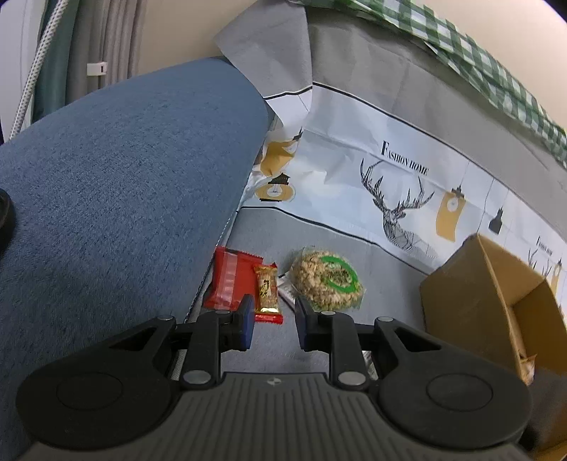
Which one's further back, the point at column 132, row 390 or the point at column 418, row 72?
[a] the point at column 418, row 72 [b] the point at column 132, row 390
a

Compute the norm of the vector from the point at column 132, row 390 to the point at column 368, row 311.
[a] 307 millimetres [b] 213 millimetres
a

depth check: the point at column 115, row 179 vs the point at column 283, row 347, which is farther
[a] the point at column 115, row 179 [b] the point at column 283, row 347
b

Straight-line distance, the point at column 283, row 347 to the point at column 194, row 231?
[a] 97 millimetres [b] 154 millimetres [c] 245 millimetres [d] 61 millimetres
b

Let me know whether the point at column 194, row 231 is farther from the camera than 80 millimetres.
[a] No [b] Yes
b

